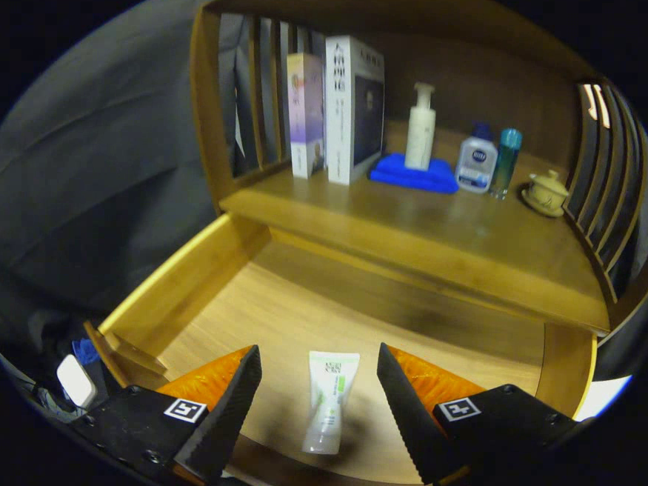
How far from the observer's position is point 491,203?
1.011 ft

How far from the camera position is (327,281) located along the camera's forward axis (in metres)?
0.34

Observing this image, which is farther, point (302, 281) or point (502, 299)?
point (302, 281)

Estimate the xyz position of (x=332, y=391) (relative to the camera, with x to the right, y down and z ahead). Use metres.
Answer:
(0.008, 0.168, 0.197)

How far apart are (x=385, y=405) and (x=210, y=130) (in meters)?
0.41

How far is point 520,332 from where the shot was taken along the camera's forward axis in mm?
233

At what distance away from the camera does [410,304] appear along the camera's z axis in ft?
0.98

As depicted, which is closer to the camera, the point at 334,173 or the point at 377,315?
the point at 377,315

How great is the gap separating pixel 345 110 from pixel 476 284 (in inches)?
11.10

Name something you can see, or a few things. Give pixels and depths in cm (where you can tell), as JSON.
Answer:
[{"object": "teal bottle", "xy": [506, 163], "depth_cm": 28.9}, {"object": "wooden drawer", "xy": [192, 281], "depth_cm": 27.3}, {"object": "blue folded cloth", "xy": [414, 176], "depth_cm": 33.7}, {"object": "small lidded cup", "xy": [546, 192]}, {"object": "countertop", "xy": [436, 236], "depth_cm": 23.8}, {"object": "blue-capped bottle", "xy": [477, 163], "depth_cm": 30.6}]

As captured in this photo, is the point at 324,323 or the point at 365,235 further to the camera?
the point at 324,323

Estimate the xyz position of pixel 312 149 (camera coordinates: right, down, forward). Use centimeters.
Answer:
(-1.8, -16.6, 35.0)

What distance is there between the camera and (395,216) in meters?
0.27

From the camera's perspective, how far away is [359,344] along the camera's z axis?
0.25 metres

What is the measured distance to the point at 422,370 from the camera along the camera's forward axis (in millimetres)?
101

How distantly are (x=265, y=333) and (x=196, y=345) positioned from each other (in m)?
0.09

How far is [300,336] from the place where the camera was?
0.870 ft

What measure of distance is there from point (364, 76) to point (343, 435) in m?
0.50
